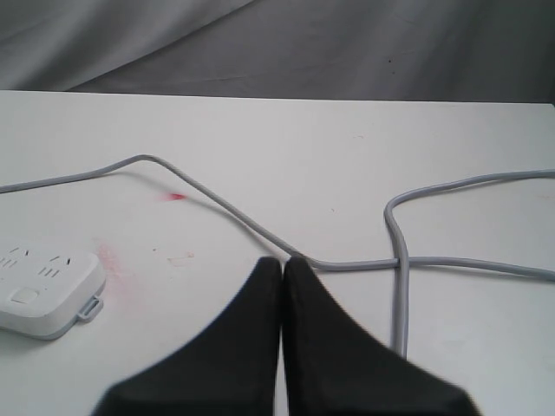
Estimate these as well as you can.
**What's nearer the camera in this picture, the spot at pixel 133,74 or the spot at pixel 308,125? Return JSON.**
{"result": "spot at pixel 308,125"}

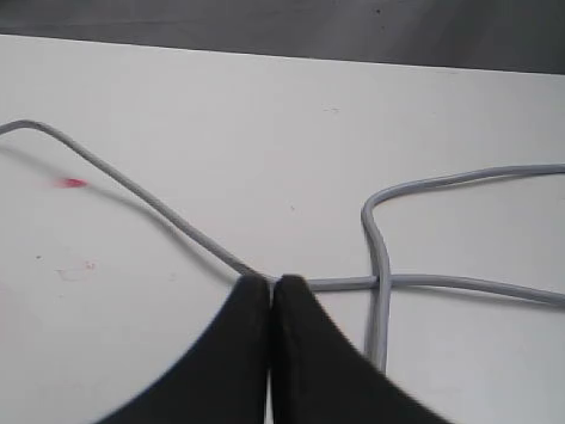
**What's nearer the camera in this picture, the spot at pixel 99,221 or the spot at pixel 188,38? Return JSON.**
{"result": "spot at pixel 99,221"}

